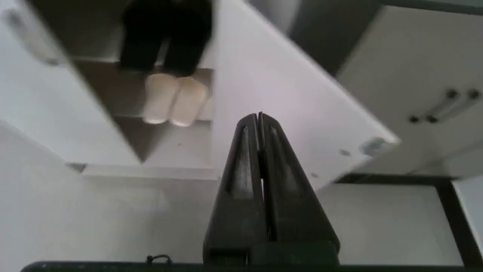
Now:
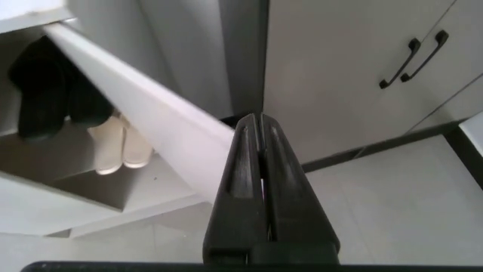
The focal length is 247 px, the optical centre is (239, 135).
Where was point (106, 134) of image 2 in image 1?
[160, 88]
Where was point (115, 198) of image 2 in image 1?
[138, 150]
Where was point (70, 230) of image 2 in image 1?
[85, 166]
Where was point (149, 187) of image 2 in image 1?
[172, 150]
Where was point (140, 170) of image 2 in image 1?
[170, 131]
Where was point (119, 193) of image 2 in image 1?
[144, 147]
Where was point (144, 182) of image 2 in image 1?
[168, 144]
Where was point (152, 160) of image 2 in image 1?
[181, 128]
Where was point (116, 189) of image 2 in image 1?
[142, 143]
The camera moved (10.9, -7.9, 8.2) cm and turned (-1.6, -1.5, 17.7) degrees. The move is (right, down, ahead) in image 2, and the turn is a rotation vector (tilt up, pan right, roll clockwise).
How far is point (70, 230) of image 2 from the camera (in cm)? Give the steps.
Same point in image 1: (85, 166)
Lens distortion: small
With the camera's turn undone = (85, 166) rotated by (1.6, 1.5, -17.7) degrees = (110, 202)
Shift in x = 110 - 70 = 40 px
Pixels from centre = 110 - 239 = -129 px
Depth = (focal length * move right - pixels from centre * move ahead) / shift = (247 * 10.9 - (-129) * 8.2) / 40 = (2692.3 - (-1057.8)) / 40 = 3750.1 / 40 = 93.8 cm
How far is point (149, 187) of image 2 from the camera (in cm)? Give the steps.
Same point in image 1: (172, 150)
Lens distortion: small
With the camera's turn undone = (172, 150) rotated by (1.6, 1.5, -17.7) degrees = (186, 162)
Shift in x = 186 - 149 = 37 px
Pixels from centre = 186 - 239 = -53 px
Depth = (focal length * move right - pixels from centre * move ahead) / shift = (247 * 10.9 - (-53) * 8.2) / 37 = (2692.3 - (-434.6)) / 37 = 3126.9 / 37 = 84.5 cm
